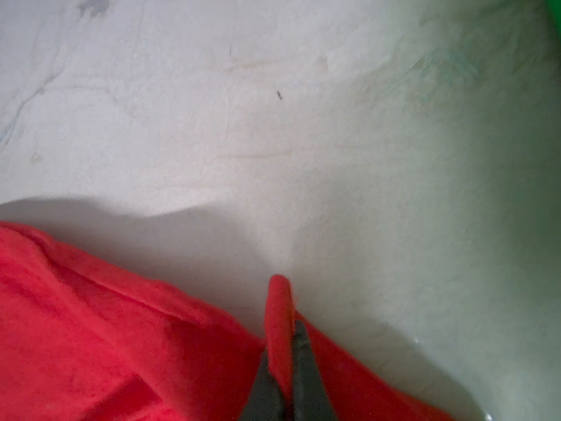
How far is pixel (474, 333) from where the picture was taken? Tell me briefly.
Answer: It's about 9.3 cm away.
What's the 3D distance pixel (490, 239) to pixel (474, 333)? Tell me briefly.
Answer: Approximately 3.6 cm.
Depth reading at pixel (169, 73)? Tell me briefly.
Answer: Approximately 13.1 cm.
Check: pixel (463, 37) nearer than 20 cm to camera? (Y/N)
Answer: Y
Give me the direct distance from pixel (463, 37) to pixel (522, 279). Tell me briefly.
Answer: Approximately 9.8 cm.
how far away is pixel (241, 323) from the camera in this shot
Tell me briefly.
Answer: The camera is 11.4 cm from pixel (241, 323).
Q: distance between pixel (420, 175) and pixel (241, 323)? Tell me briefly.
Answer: About 10.3 cm.
